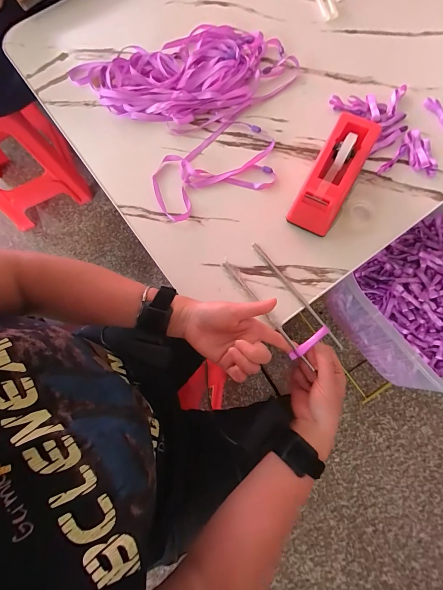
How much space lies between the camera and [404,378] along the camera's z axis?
638mm

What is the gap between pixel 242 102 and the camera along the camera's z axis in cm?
48.1

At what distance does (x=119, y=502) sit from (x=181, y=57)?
2.220 feet

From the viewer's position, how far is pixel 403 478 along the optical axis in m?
0.953

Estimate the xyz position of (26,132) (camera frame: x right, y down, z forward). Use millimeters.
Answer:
(-697, -584, 1027)

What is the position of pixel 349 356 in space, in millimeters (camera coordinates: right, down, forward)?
(481, 233, 1081)

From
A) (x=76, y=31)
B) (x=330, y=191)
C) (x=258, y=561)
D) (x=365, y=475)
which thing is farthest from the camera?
(x=365, y=475)

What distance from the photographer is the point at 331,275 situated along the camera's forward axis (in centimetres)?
39.6

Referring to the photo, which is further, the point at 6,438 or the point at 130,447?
the point at 130,447

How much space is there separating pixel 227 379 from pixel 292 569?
596mm

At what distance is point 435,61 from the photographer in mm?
496

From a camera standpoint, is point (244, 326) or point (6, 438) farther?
point (244, 326)

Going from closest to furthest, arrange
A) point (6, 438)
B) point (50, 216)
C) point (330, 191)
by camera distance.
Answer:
point (6, 438) → point (330, 191) → point (50, 216)

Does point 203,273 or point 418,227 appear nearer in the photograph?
point 203,273

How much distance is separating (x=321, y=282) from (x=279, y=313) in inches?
2.91

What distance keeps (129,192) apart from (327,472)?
1043mm

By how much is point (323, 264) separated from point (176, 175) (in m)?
0.264

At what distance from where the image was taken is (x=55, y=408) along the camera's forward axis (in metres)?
0.222

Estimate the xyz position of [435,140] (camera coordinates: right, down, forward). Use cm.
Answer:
(33.7, -24.4, 45.2)

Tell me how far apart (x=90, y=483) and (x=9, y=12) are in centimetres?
88.8

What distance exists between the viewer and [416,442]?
3.211 feet

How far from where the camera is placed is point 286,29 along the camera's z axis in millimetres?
545

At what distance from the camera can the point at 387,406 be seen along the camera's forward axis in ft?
3.314
